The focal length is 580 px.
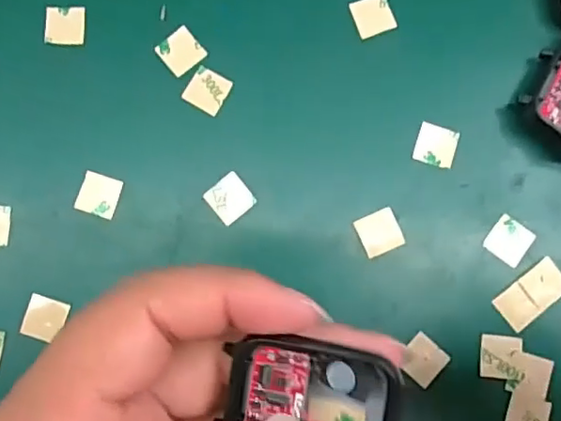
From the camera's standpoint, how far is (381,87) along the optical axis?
0.235 meters

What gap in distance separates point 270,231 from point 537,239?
10.3 centimetres

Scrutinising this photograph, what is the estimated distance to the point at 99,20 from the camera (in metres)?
0.229

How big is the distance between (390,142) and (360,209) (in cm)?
2.9

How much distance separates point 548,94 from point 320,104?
0.280 feet

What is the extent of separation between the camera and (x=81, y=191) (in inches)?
8.70

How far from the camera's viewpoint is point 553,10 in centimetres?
23.6

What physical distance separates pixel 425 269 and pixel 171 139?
4.33 inches

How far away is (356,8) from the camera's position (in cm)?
23.6

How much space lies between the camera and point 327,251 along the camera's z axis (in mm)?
225

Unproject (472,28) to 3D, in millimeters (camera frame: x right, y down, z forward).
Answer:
(76, -73, 237)

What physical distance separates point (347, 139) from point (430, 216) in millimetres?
44

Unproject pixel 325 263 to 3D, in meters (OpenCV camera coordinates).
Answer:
(0.017, 0.020, 0.224)

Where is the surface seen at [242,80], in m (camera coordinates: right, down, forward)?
(-0.015, -0.052, 0.230)

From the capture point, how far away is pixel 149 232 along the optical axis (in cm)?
22.0

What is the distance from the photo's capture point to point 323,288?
22.3 centimetres

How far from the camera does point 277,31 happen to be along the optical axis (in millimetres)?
234

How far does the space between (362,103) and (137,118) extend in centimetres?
8.9
